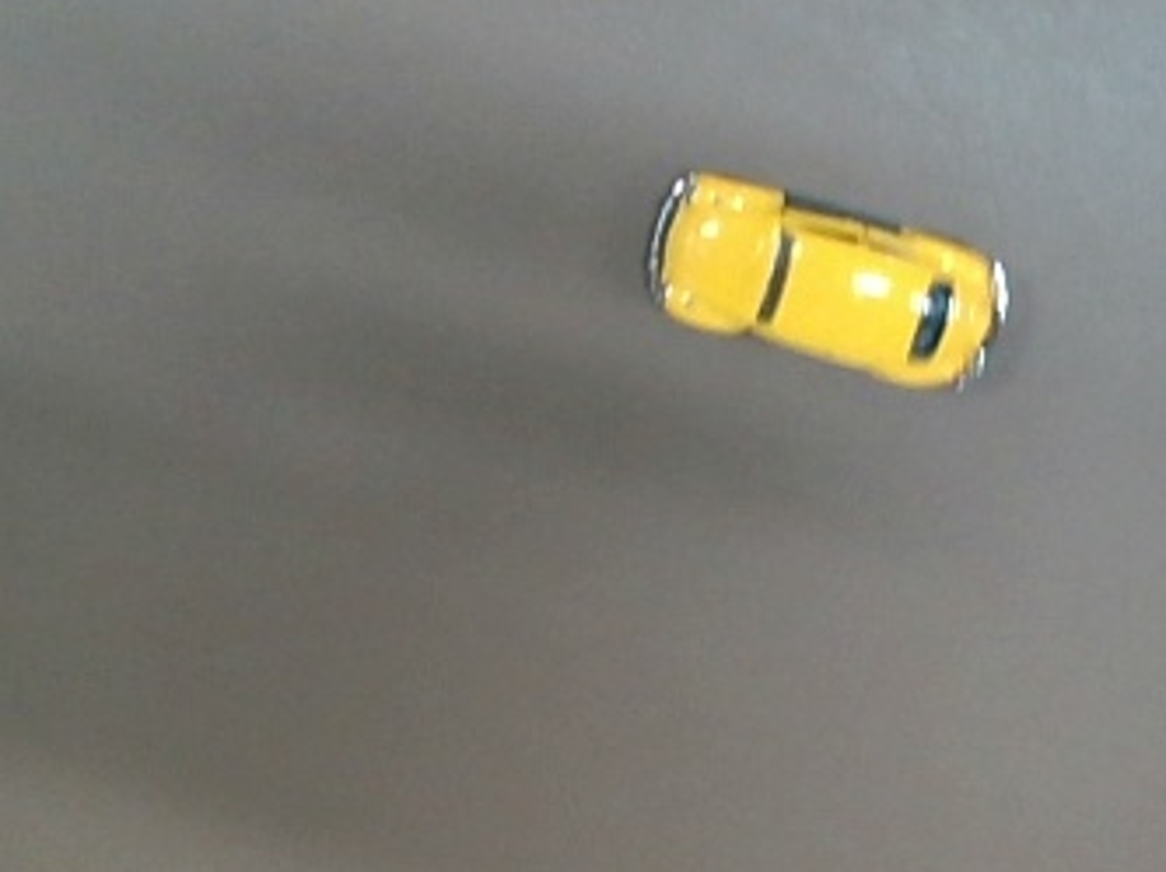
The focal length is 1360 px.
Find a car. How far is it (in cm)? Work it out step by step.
Pixel: (845, 288)
Edges: (806, 352), (845, 210)
Span in the image = sqrt((845 - 806)^2 + (352 - 210)^2) = 147 px
Real span ≈ 4.6 cm
Distance from the camera = focal length * real span / span in the image = 1360 * 4.6 / 147 = 42.6 cm
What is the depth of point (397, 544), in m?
0.482
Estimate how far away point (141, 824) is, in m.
0.524
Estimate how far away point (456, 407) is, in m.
0.467
